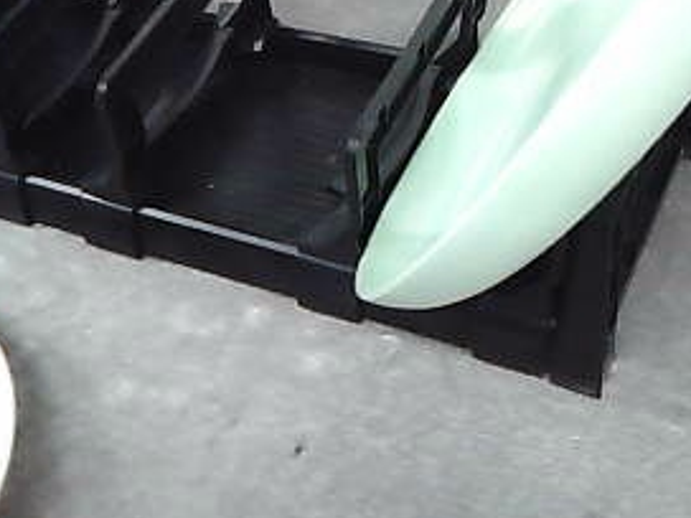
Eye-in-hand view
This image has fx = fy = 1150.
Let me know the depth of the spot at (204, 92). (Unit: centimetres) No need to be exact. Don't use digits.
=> Forty-four centimetres
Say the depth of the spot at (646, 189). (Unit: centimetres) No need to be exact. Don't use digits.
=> Thirty-five centimetres
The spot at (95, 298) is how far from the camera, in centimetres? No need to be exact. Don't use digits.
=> Forty-one centimetres
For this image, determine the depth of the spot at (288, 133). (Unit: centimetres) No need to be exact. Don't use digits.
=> Forty-four centimetres
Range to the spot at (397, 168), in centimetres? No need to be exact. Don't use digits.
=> Thirty-eight centimetres
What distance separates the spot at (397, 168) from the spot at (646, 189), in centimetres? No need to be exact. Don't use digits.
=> Eight centimetres
